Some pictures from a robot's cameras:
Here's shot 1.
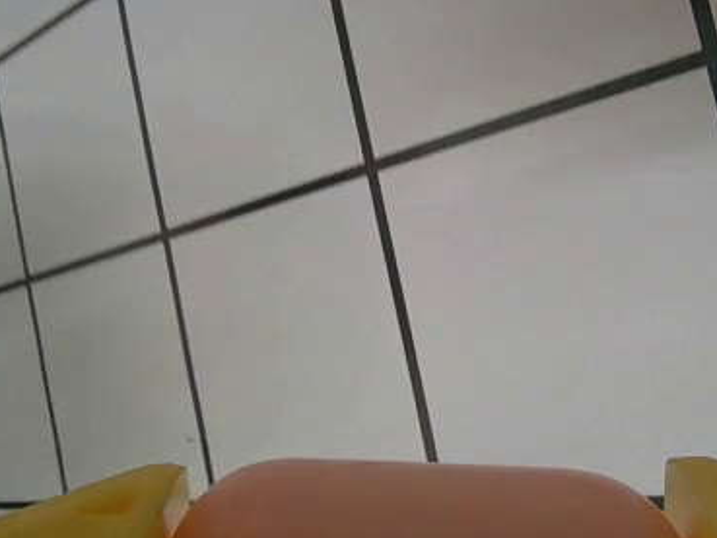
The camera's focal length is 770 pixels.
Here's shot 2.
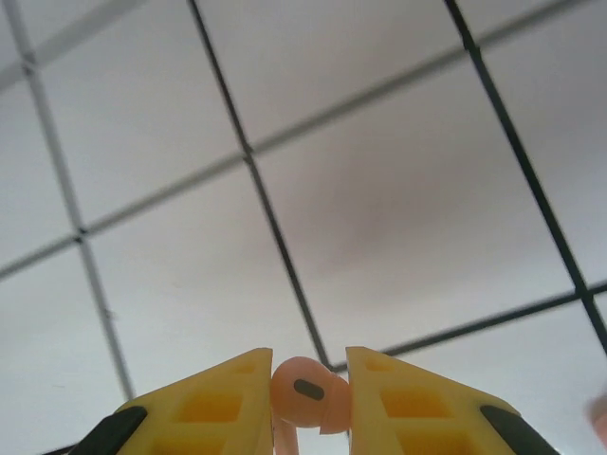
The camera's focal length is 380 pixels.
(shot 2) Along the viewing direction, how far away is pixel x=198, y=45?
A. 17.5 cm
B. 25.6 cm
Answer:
A
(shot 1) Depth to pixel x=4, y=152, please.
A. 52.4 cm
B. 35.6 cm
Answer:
B
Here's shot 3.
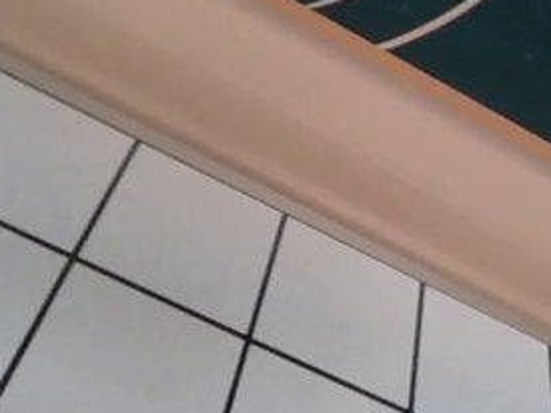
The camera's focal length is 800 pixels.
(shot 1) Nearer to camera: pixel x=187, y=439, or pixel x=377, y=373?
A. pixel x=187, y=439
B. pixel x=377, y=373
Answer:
B
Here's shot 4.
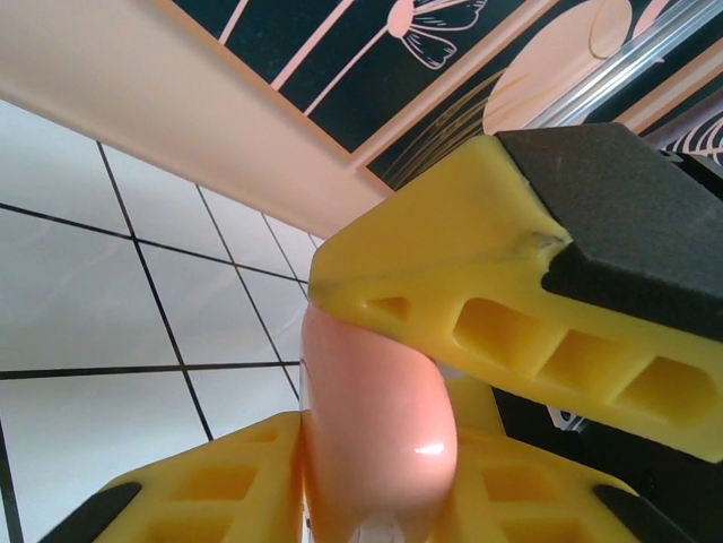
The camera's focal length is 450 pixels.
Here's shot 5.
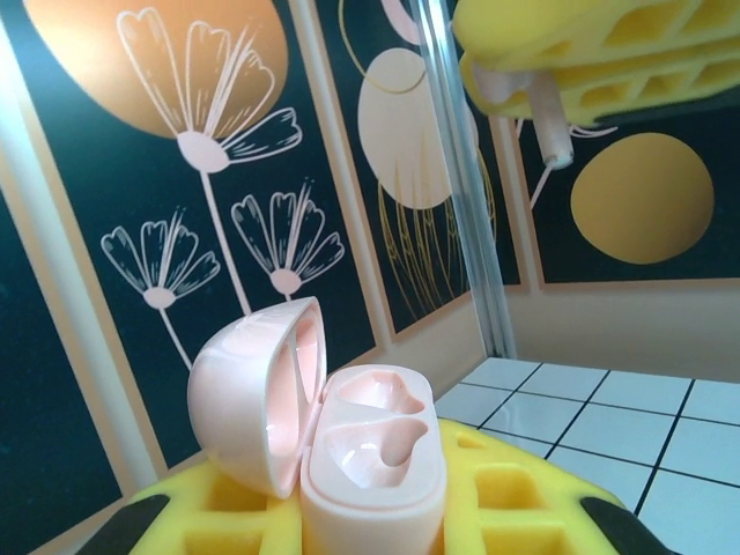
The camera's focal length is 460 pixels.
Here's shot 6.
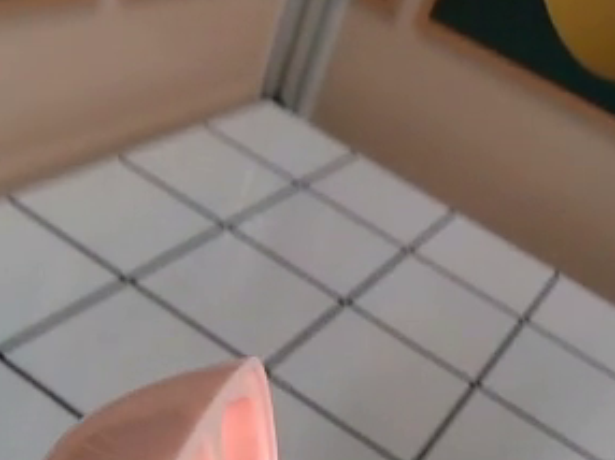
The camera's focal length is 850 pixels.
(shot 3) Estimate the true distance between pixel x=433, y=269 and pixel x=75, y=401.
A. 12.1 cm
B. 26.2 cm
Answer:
B
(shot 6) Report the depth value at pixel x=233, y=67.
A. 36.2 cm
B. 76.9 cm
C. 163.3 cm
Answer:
B
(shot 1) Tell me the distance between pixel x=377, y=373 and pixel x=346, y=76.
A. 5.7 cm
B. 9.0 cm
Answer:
B
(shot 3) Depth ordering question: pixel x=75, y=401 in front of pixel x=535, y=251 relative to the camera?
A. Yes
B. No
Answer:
A
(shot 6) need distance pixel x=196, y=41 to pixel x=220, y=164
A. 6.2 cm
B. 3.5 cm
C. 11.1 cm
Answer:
C
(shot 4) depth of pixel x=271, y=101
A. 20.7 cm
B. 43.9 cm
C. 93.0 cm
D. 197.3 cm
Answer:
B
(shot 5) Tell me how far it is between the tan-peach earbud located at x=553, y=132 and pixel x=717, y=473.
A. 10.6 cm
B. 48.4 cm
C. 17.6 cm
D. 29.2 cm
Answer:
B
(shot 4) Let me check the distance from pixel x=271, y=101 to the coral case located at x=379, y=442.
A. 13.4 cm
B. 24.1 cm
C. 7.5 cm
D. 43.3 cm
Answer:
D
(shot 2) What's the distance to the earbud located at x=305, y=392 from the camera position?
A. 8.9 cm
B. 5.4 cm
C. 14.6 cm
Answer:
A
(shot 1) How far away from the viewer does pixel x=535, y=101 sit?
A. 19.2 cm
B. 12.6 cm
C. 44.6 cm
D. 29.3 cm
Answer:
A
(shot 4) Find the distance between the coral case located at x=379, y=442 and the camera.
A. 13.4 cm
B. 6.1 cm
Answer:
B
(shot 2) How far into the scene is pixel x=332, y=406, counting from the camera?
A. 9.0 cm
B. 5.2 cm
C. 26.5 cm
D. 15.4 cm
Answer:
A
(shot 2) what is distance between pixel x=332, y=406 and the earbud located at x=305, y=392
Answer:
0.7 cm.
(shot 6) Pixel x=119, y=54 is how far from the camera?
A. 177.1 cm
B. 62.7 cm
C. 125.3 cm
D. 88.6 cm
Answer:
B
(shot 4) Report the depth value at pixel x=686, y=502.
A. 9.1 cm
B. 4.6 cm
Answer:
A
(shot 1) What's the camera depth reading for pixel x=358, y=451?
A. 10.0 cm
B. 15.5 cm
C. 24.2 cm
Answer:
C
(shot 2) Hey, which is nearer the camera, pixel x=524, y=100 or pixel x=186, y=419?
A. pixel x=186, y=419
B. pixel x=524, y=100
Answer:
A
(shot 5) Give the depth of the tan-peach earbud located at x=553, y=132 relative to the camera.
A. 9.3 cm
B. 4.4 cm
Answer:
A
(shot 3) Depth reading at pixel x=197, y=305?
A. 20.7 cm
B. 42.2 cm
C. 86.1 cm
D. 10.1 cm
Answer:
B
